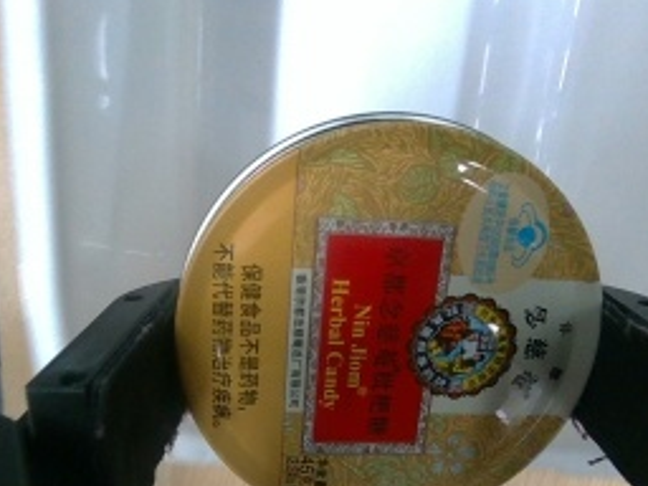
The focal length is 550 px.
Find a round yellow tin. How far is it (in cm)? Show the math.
Location: (391, 299)
Endpoints: (178, 317), (598, 317)
Size in the image = 598 - 178 = 420 px
Actual size ~ 6.6 cm
Distance from the camera = focal length * actual size / size in the image = 550 * 6.6 / 420 = 8.6 cm
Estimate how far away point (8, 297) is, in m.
0.240
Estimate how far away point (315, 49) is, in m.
0.214
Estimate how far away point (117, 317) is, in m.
0.084
